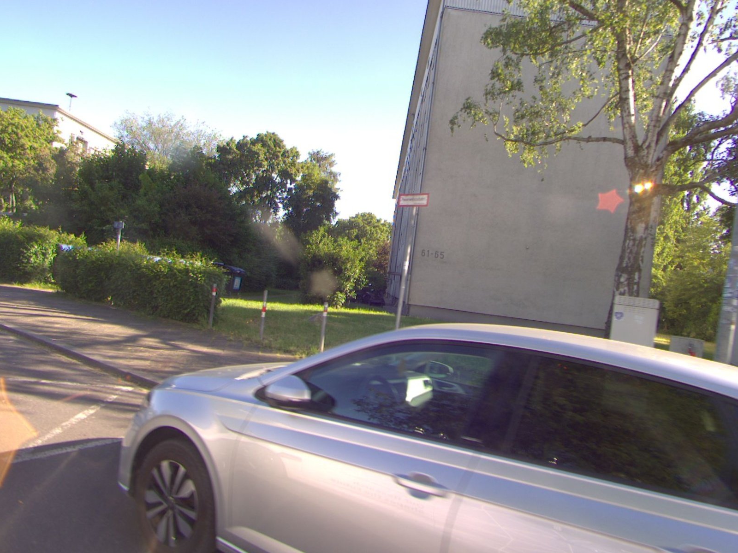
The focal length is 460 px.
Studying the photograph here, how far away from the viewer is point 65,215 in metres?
23.4

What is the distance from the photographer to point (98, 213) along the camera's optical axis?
22387mm

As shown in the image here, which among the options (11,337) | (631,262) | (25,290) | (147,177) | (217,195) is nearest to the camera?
(11,337)

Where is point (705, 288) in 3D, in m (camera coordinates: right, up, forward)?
(30.26, -1.08, 40.46)

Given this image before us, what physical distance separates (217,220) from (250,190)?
24.0 meters

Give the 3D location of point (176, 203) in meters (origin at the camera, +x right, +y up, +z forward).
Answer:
(-9.07, 3.30, 21.71)

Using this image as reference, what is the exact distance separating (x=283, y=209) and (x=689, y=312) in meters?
43.7

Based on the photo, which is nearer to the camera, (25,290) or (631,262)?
(631,262)

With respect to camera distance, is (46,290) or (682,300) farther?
(682,300)

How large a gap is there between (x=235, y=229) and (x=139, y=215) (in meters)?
4.26

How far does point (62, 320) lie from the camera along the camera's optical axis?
9394 millimetres

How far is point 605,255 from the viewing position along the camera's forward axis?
20332 mm

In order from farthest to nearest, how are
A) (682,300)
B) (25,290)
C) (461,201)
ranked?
1. (682,300)
2. (461,201)
3. (25,290)

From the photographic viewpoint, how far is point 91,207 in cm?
2322

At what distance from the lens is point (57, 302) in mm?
12083

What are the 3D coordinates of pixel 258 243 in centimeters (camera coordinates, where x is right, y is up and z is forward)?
(-716, 207, 2973)

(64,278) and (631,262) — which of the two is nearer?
(631,262)

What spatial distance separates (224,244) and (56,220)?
27.5 ft

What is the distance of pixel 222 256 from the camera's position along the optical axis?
23.6 meters

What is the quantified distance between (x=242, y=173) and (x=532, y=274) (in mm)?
36369

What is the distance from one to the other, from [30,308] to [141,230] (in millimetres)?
11284

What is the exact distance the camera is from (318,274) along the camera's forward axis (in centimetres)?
1980

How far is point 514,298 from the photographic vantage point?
20.3 m
